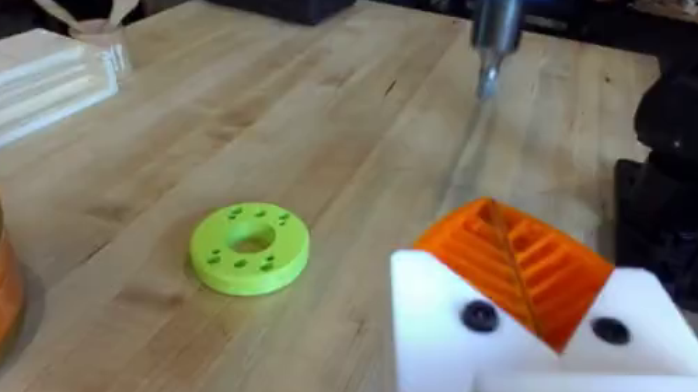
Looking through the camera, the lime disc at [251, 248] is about 40.5 cm away.
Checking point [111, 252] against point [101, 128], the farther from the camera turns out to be point [101, 128].
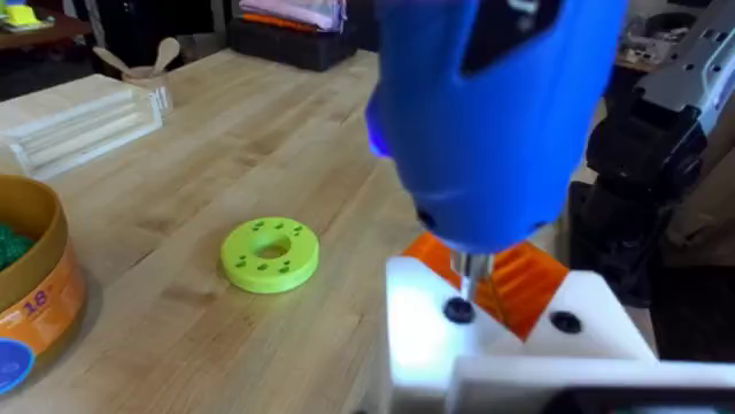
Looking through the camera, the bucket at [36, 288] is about 26.1 cm away.
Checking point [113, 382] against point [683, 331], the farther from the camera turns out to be point [683, 331].
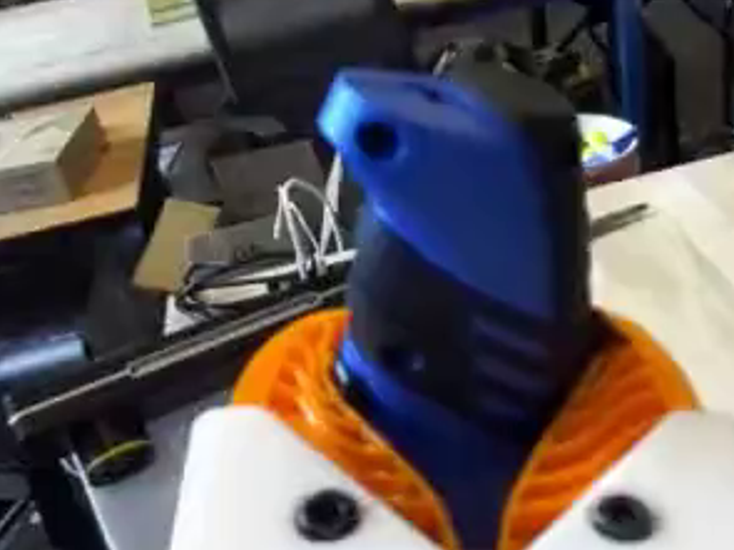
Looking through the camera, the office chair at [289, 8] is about 200.7 cm away.
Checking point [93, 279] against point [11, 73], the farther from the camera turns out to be point [11, 73].
